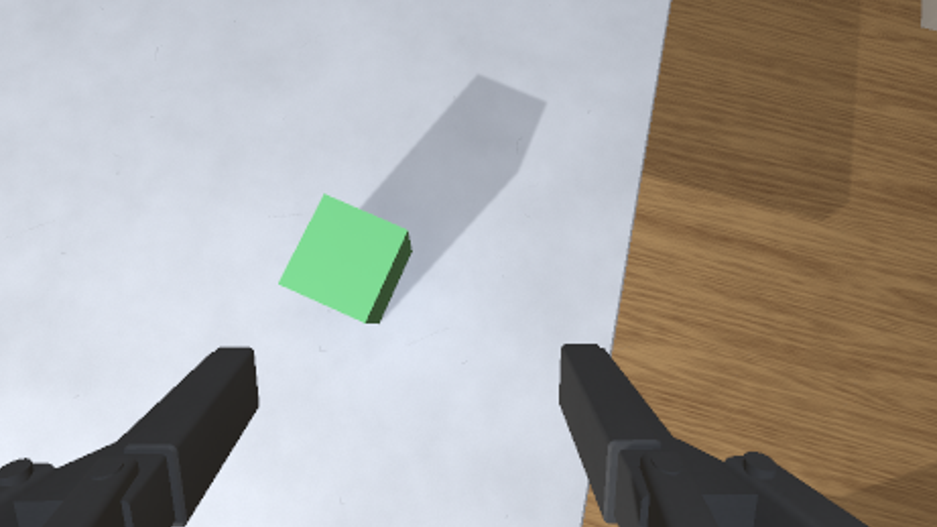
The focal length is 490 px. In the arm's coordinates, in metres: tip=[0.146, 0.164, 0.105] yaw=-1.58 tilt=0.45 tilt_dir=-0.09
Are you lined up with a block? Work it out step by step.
Block: at (348, 261)
Going straight down, the gripper lands at: (419, 348)
Offset right in the picture ≈ -0.031 m
Offset up in the picture ≈ 0.042 m
Picture right, in the arm's axes = (cos(yaw), sin(yaw)) = (cos(-1.58), sin(-1.58)) = (-0.009, -1.000)
Picture up, in the arm's axes = (-sin(yaw), cos(yaw)) = (1.000, -0.009)
Move = offset right * picture right + offset up * picture up = -0.031 * (-0.009, -1.000) + 0.042 * (1.000, -0.009) = (0.042, 0.031) m
Target = tip + move = (0.146, 0.164) + (0.042, 0.031) = (0.188, 0.195) m
Distance to move = sqrt(0.042^2 + 0.031^2) = 0.052 m
Lined up (within 0.02 m)? 0.052 >= 0.02, so no
